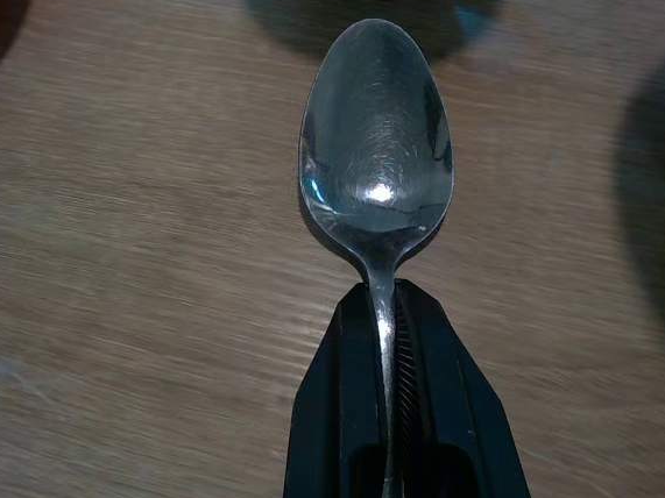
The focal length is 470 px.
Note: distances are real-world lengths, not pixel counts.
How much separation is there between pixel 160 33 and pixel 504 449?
17.8cm

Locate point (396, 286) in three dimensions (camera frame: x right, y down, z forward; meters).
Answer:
(0.014, 0.008, 0.104)

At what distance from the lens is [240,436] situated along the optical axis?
5.01 inches

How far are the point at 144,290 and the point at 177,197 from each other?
1.25 inches

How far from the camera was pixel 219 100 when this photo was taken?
166mm

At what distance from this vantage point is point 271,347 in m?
0.136

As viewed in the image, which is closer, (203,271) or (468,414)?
(468,414)

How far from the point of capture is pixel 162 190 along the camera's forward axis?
0.153m

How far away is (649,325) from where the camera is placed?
0.454 ft

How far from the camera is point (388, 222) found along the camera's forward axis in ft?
0.367

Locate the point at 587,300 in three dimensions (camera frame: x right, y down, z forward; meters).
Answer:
(0.076, 0.015, 0.140)

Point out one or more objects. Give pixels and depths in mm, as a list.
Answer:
- spoon (377,161): 117 mm

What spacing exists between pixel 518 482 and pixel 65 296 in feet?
0.428

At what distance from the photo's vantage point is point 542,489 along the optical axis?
0.123 meters

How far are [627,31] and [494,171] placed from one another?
8.6 centimetres

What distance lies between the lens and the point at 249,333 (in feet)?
0.450

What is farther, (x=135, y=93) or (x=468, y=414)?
(x=135, y=93)
